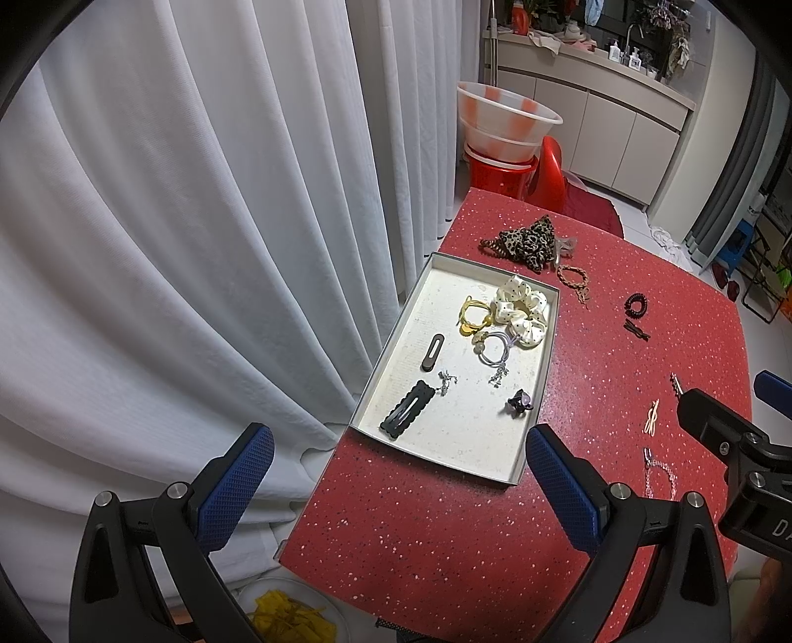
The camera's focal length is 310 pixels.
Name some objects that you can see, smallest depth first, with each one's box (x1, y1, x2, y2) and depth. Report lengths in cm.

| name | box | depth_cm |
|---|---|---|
| small black claw clip | [507, 389, 534, 415] | 34.2 |
| white rectangular tray | [350, 253, 559, 484] | 35.4 |
| black hair clip | [380, 380, 436, 439] | 36.0 |
| brown oval hair clip | [421, 334, 445, 372] | 39.5 |
| white scrunchie | [493, 275, 548, 348] | 41.4 |
| leopard print scrunchie | [479, 215, 555, 274] | 45.3 |
| white plastic basin | [457, 82, 563, 142] | 80.5 |
| white plastic basin | [461, 120, 542, 163] | 97.9 |
| red plastic bucket | [465, 144, 538, 200] | 113.8 |

